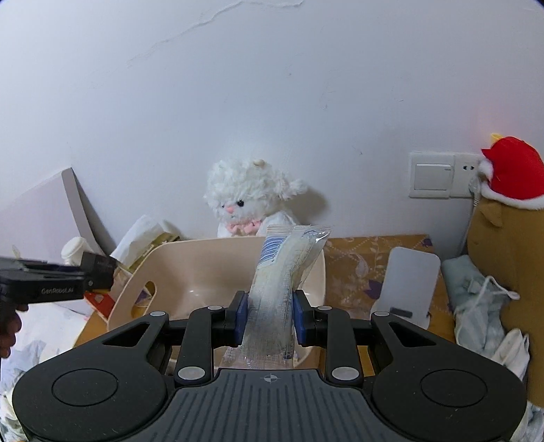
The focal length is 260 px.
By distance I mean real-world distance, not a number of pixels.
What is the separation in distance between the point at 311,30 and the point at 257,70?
0.347 feet

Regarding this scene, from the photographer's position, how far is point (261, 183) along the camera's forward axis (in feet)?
1.246

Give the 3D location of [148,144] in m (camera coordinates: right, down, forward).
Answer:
(-0.248, -0.157, 0.478)

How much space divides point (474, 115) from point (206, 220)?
565 millimetres

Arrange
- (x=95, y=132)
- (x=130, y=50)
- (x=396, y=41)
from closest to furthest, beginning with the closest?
(x=396, y=41) → (x=130, y=50) → (x=95, y=132)

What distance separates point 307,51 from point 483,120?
31.7 centimetres

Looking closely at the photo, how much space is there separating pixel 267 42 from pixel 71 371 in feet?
1.416

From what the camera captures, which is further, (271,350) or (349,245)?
(349,245)

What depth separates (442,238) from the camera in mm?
464

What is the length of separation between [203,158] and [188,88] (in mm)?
137

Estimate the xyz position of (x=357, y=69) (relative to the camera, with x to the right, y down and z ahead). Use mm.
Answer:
(127, -231, 338)

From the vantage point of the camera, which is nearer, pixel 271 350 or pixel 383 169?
pixel 271 350

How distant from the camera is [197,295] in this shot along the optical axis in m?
0.464

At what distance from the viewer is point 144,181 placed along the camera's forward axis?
0.531m

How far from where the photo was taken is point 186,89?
403 millimetres

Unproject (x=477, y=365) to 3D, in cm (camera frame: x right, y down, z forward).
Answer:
(5.6, 3.8, 4.7)

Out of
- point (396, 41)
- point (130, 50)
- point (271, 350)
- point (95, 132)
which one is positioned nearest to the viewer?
point (271, 350)

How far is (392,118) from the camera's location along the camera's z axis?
1.209 ft

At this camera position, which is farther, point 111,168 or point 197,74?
point 111,168

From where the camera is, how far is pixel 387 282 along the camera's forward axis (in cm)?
29.1

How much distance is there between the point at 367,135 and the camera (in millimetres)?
395

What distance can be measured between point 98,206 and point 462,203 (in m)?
0.858

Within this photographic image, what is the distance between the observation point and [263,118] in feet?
1.359
